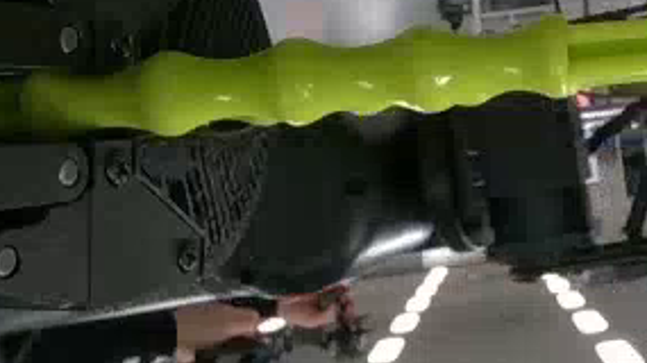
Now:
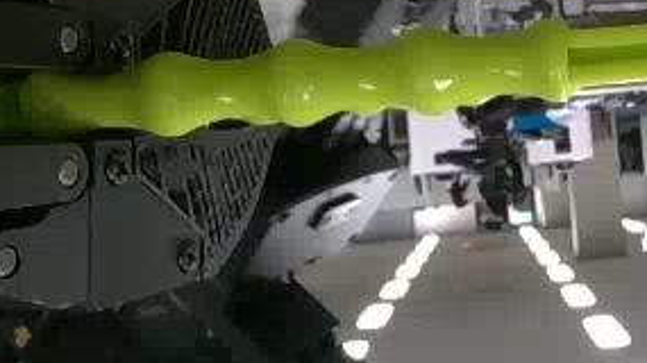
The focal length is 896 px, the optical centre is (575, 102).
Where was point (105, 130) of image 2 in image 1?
on the gripper
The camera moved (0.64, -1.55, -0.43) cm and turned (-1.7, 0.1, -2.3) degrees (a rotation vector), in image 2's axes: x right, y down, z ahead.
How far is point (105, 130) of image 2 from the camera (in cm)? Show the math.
In image 1: it moves with the camera, so can't triangulate
Estimated depth ≈ 13.3 cm
